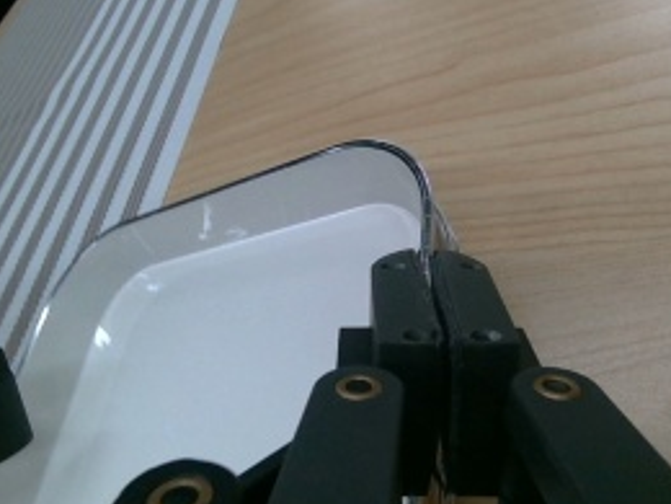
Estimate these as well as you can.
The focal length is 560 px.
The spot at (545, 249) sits 14.9 cm from the camera.
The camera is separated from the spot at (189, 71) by 30.9 cm.
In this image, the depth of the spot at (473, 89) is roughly 19.5 cm.
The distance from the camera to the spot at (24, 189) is 33.4 cm.
